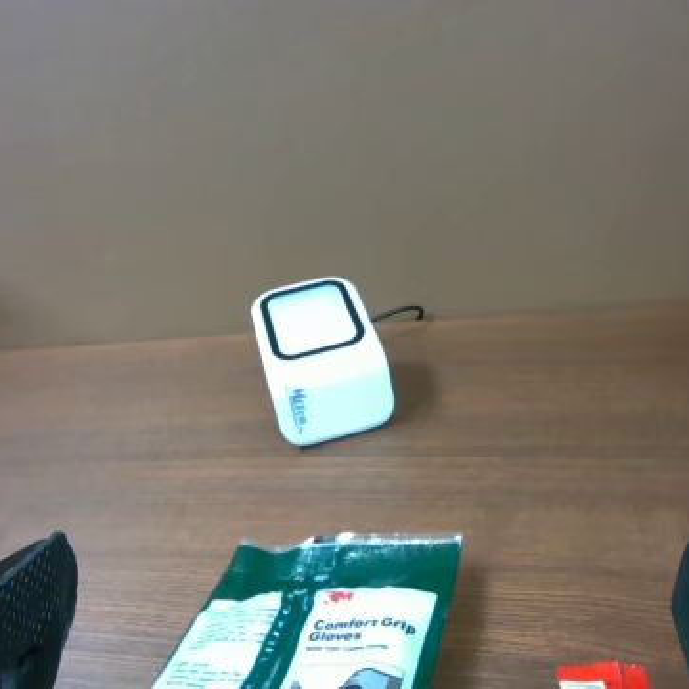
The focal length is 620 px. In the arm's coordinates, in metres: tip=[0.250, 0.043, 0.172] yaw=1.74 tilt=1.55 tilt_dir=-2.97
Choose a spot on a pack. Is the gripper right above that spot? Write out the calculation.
Pack: pixel (324, 613)
Going straight down, the gripper lands: below the picture
Gap right in the picture ≈ -0.051 m
Gap up in the picture ≈ 0.140 m
Picture right, in the arm's axes = (cos(yaw), sin(yaw)) = (cos(1.74), sin(1.74)) = (-0.168, 0.986)
Picture up, in the arm's axes = (-sin(yaw), cos(yaw)) = (-0.986, -0.168)
Move = gap right * picture right + gap up * picture up = -0.051 * (-0.168, 0.986) + 0.140 * (-0.986, -0.168) = (-0.129, -0.074) m
Target = tip + move = (0.250, 0.043) + (-0.129, -0.074) = (0.121, -0.031) m
Length of the move = sqrt((-0.129)^2 + (-0.074)^2) = 0.149 m
Lined up (within 0.02 m)? 0.149 >= 0.02, so no
